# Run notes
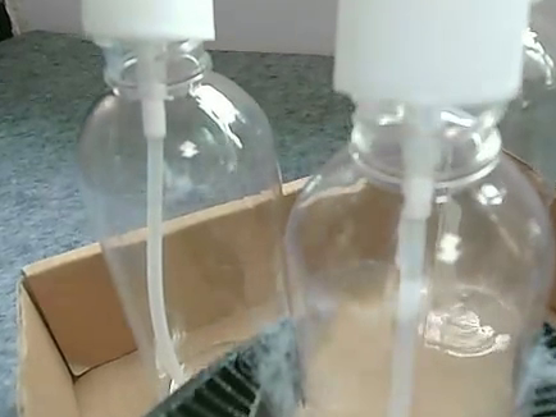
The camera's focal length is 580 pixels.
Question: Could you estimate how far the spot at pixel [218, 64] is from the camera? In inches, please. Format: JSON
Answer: {"answer_in": 15.6}

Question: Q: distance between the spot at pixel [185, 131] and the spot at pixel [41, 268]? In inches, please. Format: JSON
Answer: {"answer_in": 3.0}

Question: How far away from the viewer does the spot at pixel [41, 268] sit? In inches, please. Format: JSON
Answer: {"answer_in": 6.5}

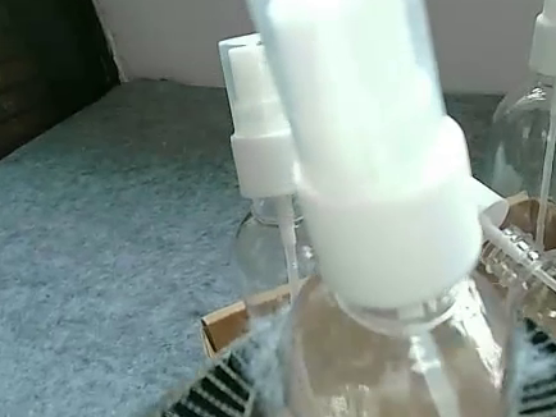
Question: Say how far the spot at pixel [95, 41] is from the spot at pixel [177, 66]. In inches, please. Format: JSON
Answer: {"answer_in": 3.2}

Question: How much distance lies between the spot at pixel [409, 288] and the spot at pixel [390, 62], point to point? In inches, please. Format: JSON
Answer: {"answer_in": 1.3}

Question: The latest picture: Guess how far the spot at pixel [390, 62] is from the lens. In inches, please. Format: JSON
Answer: {"answer_in": 3.1}

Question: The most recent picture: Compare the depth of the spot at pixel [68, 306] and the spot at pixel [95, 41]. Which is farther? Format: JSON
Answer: {"answer": "spot at pixel [95, 41]"}

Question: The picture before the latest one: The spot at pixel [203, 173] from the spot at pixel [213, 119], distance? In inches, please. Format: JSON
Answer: {"answer_in": 0.4}

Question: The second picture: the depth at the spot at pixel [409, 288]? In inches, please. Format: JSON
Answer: {"answer_in": 3.5}

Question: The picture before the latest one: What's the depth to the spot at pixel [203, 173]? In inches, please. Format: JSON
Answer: {"answer_in": 4.8}

